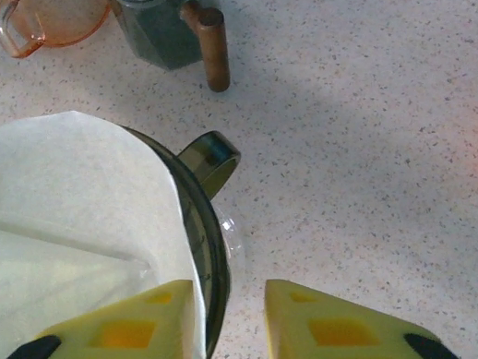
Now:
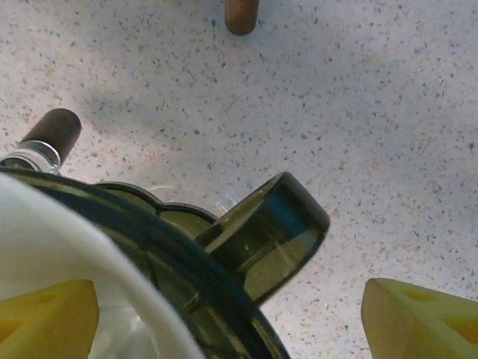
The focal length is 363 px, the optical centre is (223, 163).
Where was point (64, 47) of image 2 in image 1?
[91, 111]
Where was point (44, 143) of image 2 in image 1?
hidden
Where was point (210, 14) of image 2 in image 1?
[198, 80]
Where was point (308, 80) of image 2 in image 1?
[274, 121]
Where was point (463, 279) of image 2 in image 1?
[418, 270]
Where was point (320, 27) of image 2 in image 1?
[280, 83]
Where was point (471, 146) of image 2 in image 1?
[407, 161]
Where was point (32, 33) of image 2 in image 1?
[69, 103]
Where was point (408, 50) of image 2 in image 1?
[348, 94]
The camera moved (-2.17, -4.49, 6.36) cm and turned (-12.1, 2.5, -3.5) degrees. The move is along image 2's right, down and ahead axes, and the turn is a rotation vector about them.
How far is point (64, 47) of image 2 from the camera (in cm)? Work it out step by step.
Same point in image 1: (91, 111)
Lens distortion: small
Without the rotation = (91, 111) rotated by (12.1, -2.5, 3.5) degrees = (71, 18)
Shift in y = 18 − 47 = -29 px
Pixels from centre = 18 − 163 = -145 px
Depth = (focal length × move down − pixels from centre × move ahead) / shift = (363 × (-4.49) − (-145) × 6.36) / (-29) = (-1629.87 − (-922.2)) / (-29) = -707.67 / (-29) = 24.4 cm
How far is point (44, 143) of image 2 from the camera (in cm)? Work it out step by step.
Same point in image 1: hidden, so can't triangulate
Depth by eye ≈ 15.8 cm
